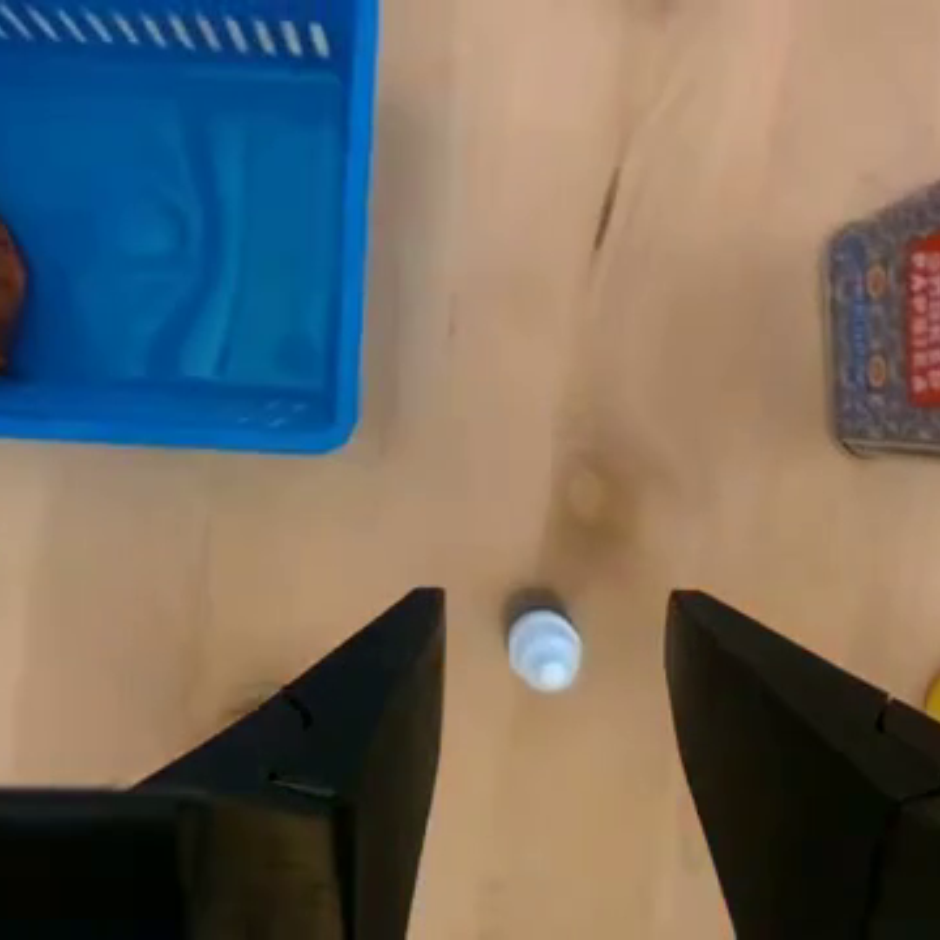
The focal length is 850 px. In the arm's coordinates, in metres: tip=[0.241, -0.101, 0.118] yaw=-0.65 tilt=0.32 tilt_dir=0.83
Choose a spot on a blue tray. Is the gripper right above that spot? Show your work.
Blue tray: pixel (144, 126)
Going straight down, the gripper lands at: (499, 533)
Offset right in the image ≈ -0.097 m
Offset up in the image ≈ 0.112 m
Image right, in the arm's axes = (cos(yaw), sin(yaw)) = (cos(-0.65), sin(-0.65)) = (0.796, -0.605)
Image up, in the arm's axes = (-sin(yaw), cos(yaw)) = (0.605, 0.796)
Move = offset right * image right + offset up * image up = -0.097 * (0.796, -0.605) + 0.112 * (0.605, 0.796) = (-0.009, 0.148) m
Target = tip + move = (0.241, -0.101) + (-0.009, 0.148) = (0.232, 0.047) m
Length of the move = sqrt((-0.009)^2 + 0.148^2) = 0.148 m
Lined up (within 0.02 m)? 0.148 >= 0.02, so no
